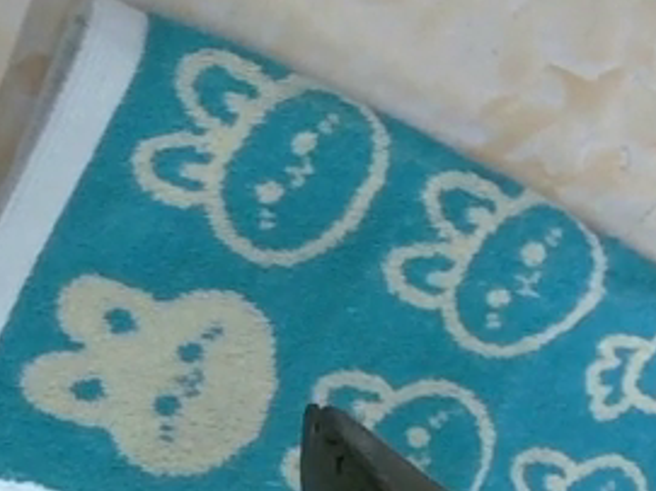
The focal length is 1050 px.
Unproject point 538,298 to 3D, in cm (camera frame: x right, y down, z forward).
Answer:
(5.7, 1.5, 31.0)

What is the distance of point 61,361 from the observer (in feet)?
0.81

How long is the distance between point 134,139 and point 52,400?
67 millimetres

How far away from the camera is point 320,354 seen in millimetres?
285

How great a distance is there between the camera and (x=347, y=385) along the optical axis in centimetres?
29.3

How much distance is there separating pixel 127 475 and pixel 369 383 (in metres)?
0.07

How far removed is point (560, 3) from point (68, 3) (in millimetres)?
141

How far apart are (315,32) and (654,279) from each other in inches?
5.14

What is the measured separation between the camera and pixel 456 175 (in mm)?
286

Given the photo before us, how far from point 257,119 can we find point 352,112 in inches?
1.04

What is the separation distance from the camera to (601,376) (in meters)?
0.33

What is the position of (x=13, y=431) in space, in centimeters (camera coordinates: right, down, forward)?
(-7.6, 4.5, 24.4)

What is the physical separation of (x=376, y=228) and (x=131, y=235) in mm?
67

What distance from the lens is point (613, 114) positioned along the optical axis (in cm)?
32.7

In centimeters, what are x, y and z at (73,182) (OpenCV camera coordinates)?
(-5.8, -1.5, 23.5)

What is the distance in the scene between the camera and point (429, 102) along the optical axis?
0.29 metres

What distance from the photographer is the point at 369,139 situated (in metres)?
0.27

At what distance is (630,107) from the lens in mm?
330
